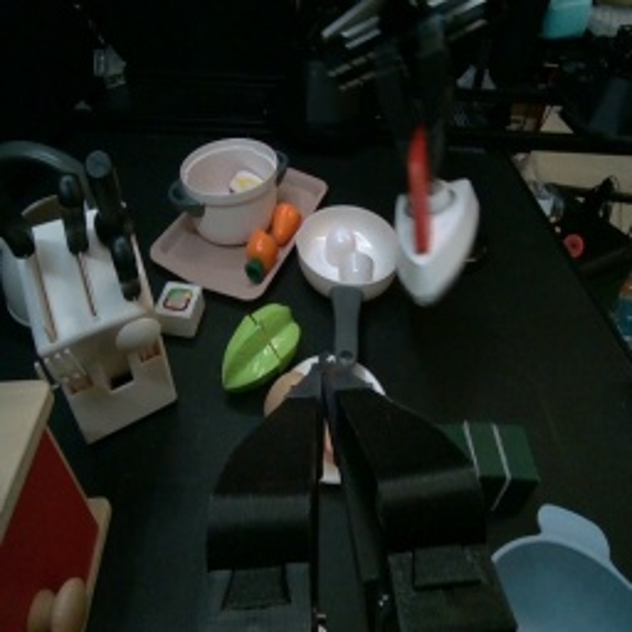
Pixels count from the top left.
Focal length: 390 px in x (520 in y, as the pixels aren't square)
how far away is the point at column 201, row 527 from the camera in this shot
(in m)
0.307 m.
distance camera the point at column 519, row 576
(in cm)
25.6 cm.
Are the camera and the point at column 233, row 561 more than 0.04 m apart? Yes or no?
Yes.
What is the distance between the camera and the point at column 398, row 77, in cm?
27.4 cm.
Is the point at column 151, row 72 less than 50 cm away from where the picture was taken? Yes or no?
No.
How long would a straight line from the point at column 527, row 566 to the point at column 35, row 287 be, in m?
0.372 m.
